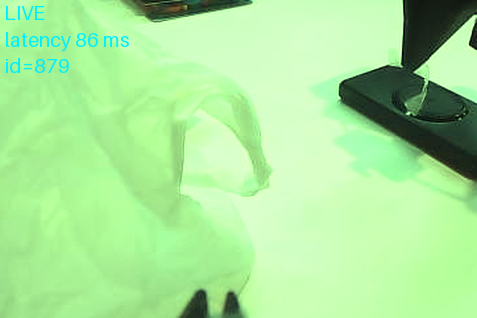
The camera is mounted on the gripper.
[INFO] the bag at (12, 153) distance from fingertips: 183 millimeters
